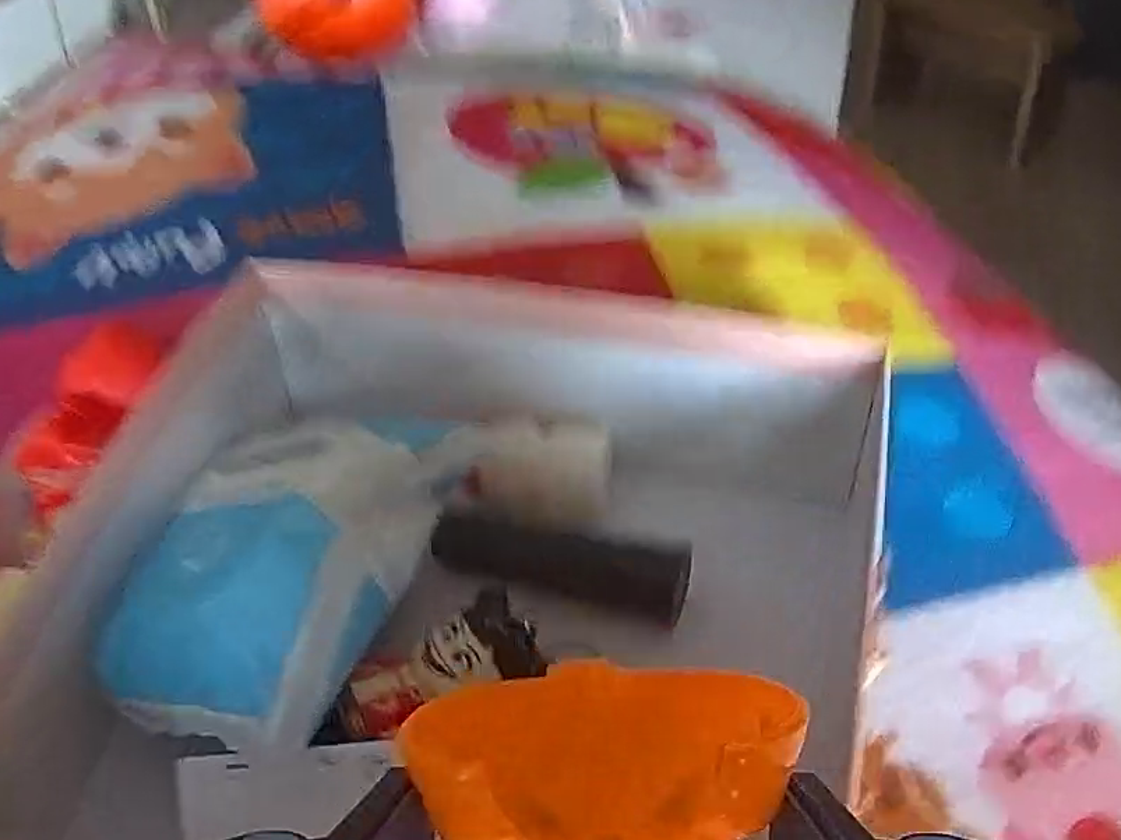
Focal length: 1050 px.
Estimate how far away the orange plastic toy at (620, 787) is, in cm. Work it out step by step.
Physical span ≈ 4.6 cm
Endpoints: (404, 767), (779, 802)
Apparent span = √((779 - 404)² + (802 - 767)²) = 377 px
Distance = focal length × physical span / apparent span = 1050 × 4.6 / 377 = 12.8 cm
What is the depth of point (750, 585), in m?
0.299
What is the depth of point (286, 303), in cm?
29.9
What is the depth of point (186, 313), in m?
0.375
